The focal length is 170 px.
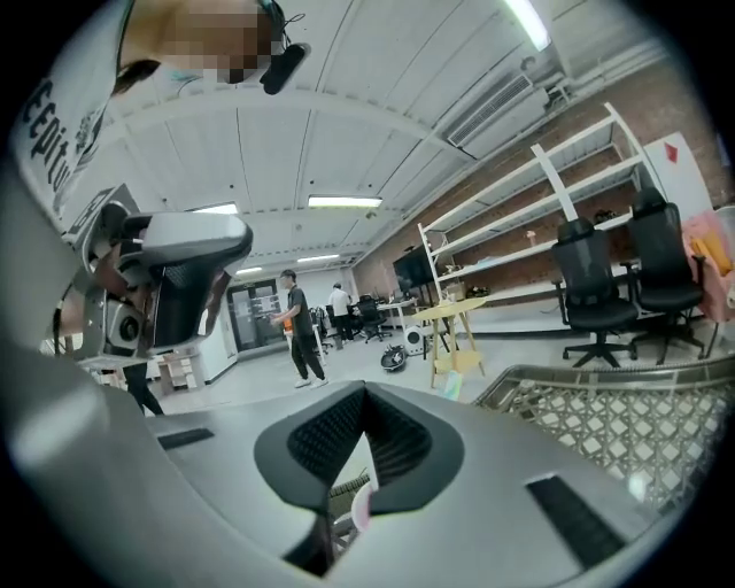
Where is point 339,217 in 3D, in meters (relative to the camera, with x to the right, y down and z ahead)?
(-0.524, -1.331, 2.954)

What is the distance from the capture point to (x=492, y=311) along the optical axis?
2.196m

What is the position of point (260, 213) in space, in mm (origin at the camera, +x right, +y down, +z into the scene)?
(-1674, -1216, 2294)

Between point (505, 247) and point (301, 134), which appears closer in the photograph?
point (301, 134)

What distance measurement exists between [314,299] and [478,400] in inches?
191.52

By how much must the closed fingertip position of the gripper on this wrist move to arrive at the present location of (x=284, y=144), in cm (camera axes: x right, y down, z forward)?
(-86.8, -158.7, 126.6)

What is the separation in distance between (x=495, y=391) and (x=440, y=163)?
3.032m

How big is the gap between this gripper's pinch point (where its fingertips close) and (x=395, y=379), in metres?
1.734

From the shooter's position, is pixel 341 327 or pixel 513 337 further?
pixel 341 327

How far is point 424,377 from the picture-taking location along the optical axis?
148.6cm

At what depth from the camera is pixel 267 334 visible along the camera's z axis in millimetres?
4398

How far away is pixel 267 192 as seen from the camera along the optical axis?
77.37 inches

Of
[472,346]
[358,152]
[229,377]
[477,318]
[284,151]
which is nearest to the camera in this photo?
[472,346]

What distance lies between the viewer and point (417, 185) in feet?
8.915

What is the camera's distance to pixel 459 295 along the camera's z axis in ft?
6.671

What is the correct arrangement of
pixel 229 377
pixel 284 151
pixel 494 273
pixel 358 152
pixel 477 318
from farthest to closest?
1. pixel 229 377
2. pixel 477 318
3. pixel 494 273
4. pixel 358 152
5. pixel 284 151

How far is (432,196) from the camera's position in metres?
2.728

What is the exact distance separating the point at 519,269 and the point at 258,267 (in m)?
4.897

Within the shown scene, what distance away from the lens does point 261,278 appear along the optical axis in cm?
447.4

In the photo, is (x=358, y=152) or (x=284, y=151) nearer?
(x=284, y=151)

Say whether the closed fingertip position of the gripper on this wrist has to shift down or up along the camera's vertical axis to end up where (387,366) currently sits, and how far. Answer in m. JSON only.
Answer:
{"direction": "down", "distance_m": 0.793}

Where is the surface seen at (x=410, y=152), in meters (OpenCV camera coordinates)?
(0.561, -1.867, 1.920)

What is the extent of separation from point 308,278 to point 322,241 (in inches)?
51.54

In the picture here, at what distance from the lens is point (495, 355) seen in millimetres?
1413

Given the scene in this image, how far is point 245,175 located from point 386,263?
3.431 meters

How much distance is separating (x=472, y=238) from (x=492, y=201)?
60.7cm

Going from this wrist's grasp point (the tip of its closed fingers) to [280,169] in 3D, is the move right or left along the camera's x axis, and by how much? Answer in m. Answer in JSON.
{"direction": "left", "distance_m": 1.036}
